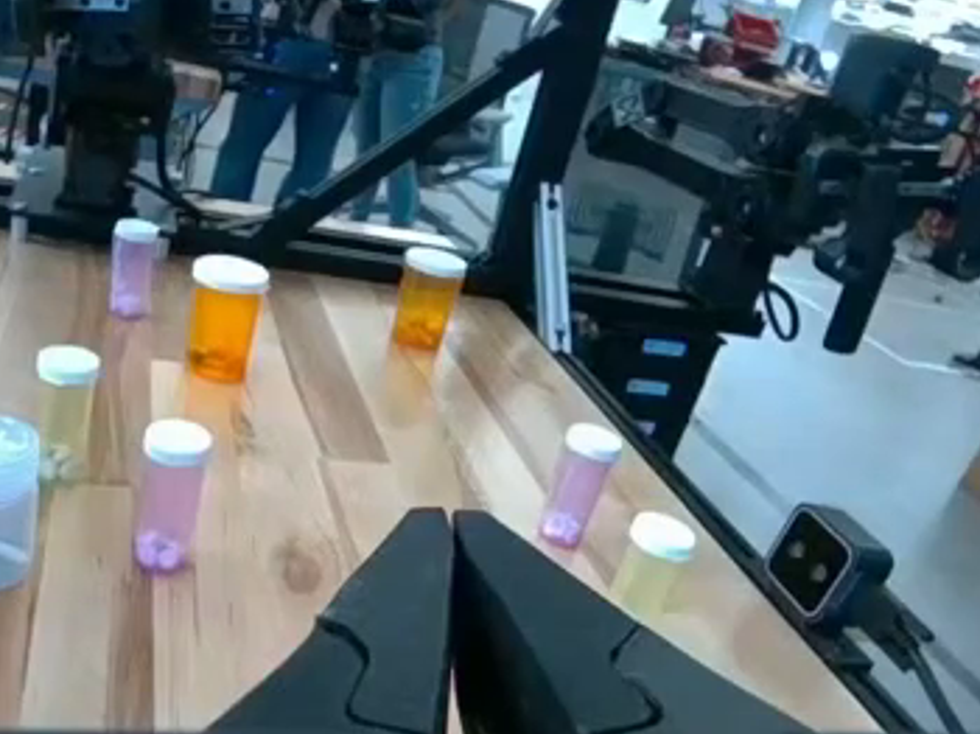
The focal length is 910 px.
**Question:** If each half of the frame held a separate inventory, which half's inventory, left or right, would be missing the white cap located at (180,444)?
**Answer:** right

**Question:** If the white cap located at (180,444) is nudged a bit to the left in the camera view, does the horizontal gap between it and the pink bottle located at (589,444) shrink?
**Answer:** no

**Question:** Should a rope on the pale yellow bottle located at (68,362) be pulled rightwards to centre it in the frame?
**Answer:** yes

**Question:** Which side of the pink bottle located at (589,444), right or left, should a spoon go if it must sit between the pink bottle located at (589,444) and the pale yellow bottle located at (68,362) in the picture?
**Answer:** left

